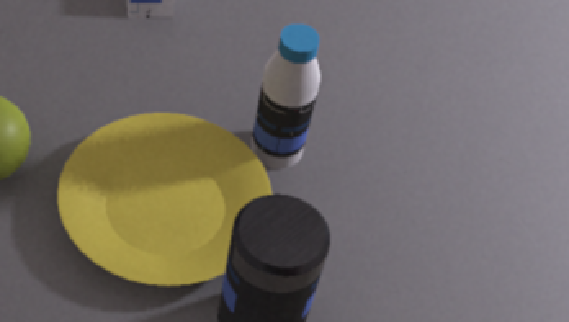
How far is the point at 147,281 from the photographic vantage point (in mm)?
738

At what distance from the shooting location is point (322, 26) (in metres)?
0.963

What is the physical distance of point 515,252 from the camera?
2.718 feet

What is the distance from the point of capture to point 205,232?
0.792 metres

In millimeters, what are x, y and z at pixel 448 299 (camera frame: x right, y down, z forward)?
(130, 110, 790)

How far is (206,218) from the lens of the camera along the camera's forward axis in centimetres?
80.1

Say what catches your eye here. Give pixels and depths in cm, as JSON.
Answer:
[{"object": "plate", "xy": [159, 196], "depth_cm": 80.8}]

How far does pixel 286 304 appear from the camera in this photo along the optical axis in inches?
26.50

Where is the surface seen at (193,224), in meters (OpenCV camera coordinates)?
(-0.073, 0.051, 0.796)

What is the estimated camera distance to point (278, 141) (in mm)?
821

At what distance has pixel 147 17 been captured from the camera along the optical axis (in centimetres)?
93.7
